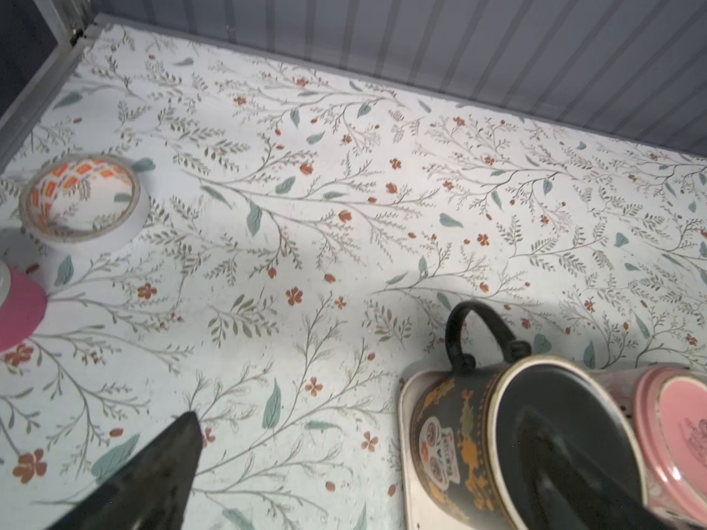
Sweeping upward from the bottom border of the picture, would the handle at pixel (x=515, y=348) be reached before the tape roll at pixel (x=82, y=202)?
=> yes
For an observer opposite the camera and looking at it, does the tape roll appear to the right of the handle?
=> yes
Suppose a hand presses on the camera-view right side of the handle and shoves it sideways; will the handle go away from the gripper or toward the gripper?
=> toward the gripper
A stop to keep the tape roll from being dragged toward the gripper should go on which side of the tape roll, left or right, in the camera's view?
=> right
